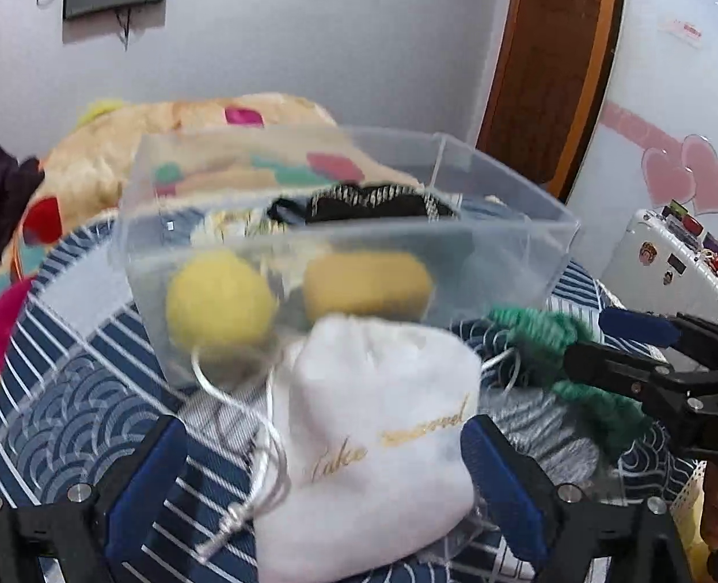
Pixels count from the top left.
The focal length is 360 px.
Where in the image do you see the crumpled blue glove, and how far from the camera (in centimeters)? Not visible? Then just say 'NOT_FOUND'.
NOT_FOUND
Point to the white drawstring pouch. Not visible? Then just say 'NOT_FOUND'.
(376, 444)
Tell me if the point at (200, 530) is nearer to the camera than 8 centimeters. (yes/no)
No
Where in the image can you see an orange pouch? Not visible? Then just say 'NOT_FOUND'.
NOT_FOUND
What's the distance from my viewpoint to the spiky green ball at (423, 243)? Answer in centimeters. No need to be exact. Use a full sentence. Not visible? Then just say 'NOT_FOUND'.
NOT_FOUND
